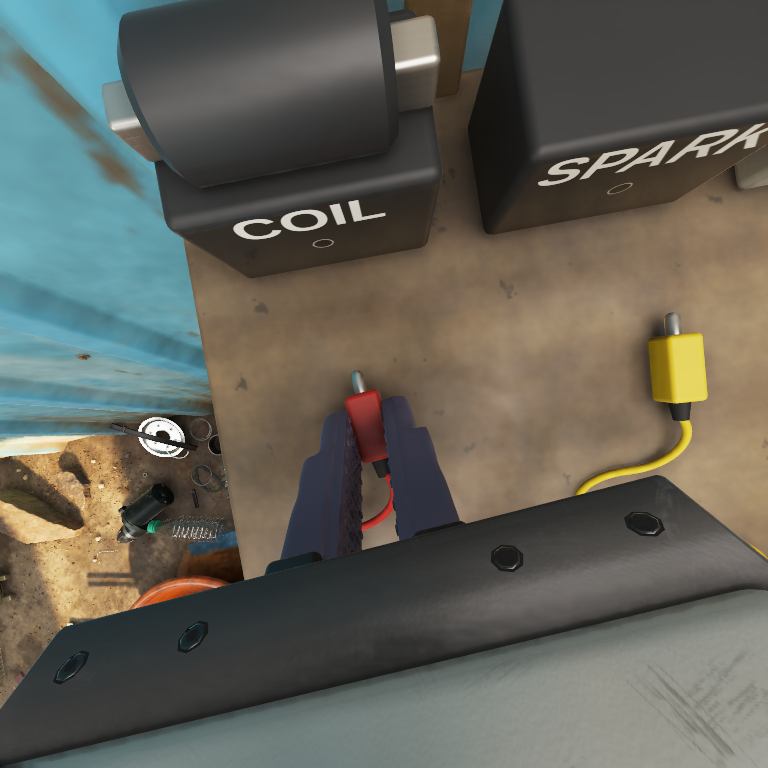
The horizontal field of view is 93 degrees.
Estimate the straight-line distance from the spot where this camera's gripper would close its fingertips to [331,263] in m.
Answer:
0.07

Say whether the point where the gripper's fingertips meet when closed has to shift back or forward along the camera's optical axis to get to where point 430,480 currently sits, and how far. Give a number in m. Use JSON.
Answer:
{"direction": "back", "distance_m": 0.058}

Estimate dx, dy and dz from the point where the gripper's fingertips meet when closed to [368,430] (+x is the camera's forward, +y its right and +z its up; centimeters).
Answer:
(-0.8, -0.1, -0.1)

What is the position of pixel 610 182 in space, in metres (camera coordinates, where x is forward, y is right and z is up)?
(0.123, 0.077, 0.069)

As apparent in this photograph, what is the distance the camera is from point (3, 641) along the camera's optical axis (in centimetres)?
108.7

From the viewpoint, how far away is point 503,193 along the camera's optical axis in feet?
0.41

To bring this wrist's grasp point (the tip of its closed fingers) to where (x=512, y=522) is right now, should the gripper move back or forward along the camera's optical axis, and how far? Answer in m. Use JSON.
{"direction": "back", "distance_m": 0.092}

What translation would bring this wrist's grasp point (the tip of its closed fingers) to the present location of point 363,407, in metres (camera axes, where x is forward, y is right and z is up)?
(-0.008, -0.003, 0.008)

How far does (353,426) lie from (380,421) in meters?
0.01

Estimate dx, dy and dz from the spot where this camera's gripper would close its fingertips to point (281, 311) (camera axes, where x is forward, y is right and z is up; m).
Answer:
(0.014, -0.041, 0.050)

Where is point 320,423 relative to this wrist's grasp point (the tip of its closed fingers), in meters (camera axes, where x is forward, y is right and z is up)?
(0.015, -0.024, -0.001)

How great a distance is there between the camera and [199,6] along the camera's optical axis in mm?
76

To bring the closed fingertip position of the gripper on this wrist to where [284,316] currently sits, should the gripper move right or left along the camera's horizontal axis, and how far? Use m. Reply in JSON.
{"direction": "left", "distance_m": 0.040}

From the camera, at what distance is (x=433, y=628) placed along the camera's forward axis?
0.05 m

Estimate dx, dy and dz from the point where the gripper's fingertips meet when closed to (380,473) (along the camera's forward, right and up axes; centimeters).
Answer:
(-0.4, 0.4, -2.0)

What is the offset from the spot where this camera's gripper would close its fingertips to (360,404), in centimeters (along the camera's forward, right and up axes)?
(-0.8, -0.4, 0.9)

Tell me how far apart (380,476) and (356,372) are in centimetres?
4.4

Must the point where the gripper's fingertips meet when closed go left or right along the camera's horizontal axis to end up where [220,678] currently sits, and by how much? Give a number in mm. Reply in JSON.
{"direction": "left", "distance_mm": 17}

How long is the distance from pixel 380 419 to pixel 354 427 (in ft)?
0.04

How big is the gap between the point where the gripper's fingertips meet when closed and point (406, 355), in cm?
3.6
